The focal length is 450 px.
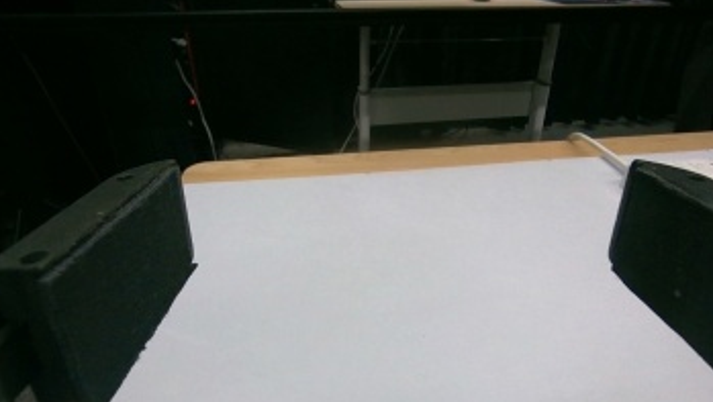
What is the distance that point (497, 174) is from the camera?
0.46 m

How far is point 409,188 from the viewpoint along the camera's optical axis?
0.43 meters

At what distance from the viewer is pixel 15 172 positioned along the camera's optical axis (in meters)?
1.11

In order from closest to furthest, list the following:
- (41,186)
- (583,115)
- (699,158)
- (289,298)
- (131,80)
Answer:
(289,298) < (699,158) < (41,186) < (131,80) < (583,115)

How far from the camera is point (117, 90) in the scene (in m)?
1.32

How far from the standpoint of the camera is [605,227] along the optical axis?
14.25 inches

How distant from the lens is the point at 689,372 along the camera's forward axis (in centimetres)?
23.4

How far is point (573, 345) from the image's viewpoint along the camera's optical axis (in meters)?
0.25

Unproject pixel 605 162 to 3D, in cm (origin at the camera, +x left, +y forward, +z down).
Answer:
(-27.6, 48.1, -4.3)

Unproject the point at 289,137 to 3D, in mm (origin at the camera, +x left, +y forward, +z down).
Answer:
(325, 2154, -307)

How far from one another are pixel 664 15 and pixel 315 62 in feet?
4.42

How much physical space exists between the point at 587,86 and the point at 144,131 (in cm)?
220.7

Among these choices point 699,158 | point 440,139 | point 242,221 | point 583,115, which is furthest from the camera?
point 583,115

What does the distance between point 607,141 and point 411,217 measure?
36.3 centimetres

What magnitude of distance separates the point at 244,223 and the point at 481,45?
6.284 feet

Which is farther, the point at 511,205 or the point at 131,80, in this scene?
the point at 131,80

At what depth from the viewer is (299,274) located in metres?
0.31

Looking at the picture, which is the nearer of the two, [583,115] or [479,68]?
[479,68]

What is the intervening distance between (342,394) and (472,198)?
0.782 feet

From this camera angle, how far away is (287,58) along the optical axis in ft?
6.51

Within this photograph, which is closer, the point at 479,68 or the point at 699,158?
the point at 699,158

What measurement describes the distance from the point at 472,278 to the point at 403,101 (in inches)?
63.25

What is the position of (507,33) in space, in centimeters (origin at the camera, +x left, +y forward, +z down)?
(-69.2, 199.9, -76.8)
